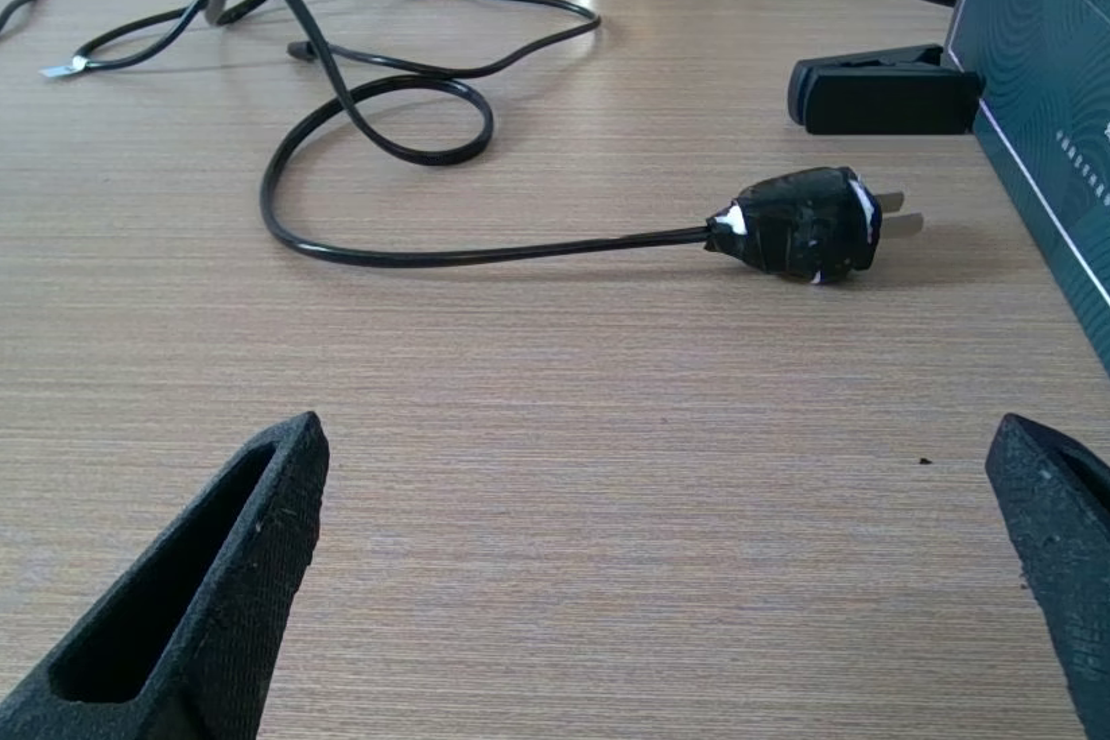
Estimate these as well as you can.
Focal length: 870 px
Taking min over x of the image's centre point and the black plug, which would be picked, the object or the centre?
The centre
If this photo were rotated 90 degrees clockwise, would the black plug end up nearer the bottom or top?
Bottom
